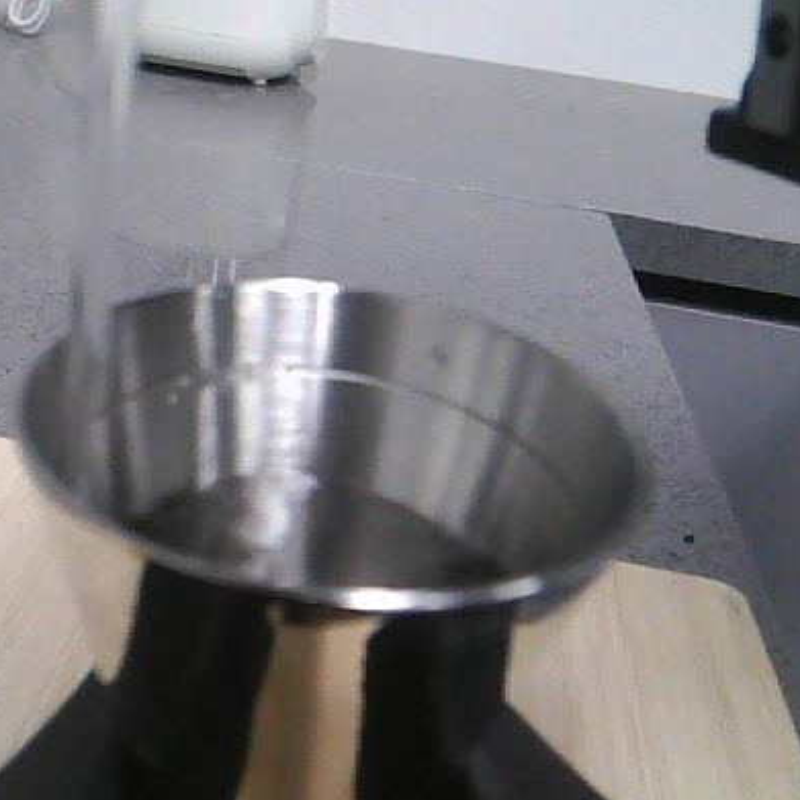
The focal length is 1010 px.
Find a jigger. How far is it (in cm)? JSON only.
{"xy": [328, 481], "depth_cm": 10.7}
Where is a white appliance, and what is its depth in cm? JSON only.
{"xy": [232, 11], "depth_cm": 90.6}
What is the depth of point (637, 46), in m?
1.195
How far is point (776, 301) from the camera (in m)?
0.753
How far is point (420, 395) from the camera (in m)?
0.105
